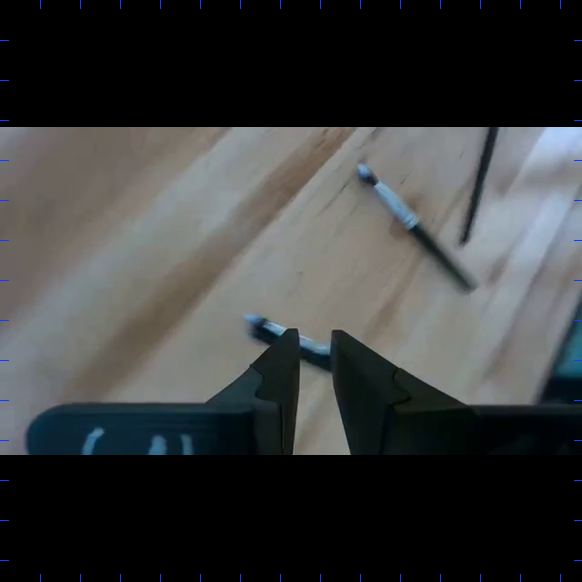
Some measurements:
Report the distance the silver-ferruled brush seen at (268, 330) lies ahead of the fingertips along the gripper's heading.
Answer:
roughly 1.5 inches
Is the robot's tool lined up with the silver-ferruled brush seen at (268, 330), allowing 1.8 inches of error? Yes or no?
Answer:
yes
